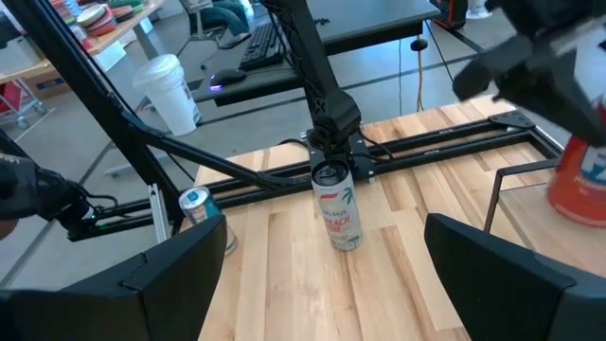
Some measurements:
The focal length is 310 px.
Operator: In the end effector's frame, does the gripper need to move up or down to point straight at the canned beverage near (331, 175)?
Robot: down
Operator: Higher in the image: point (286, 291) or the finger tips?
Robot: the finger tips
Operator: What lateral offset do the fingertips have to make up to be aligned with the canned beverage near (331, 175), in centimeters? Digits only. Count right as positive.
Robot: 3.3
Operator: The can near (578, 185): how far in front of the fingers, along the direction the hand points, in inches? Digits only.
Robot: 5.3
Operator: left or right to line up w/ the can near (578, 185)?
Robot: right
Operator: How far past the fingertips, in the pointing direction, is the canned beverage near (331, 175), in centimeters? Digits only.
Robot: 30.0
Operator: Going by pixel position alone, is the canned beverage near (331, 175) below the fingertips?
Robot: no
